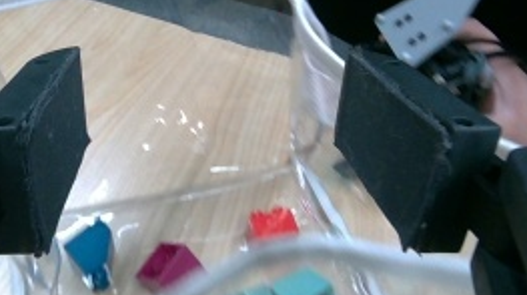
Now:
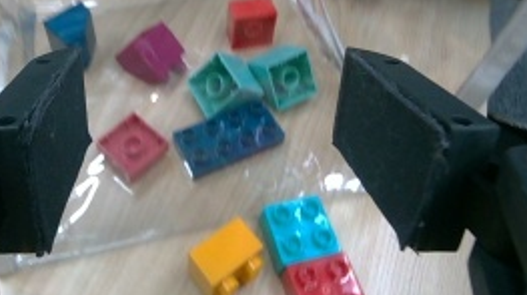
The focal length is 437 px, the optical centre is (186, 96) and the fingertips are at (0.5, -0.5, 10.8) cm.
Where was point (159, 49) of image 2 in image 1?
[177, 265]
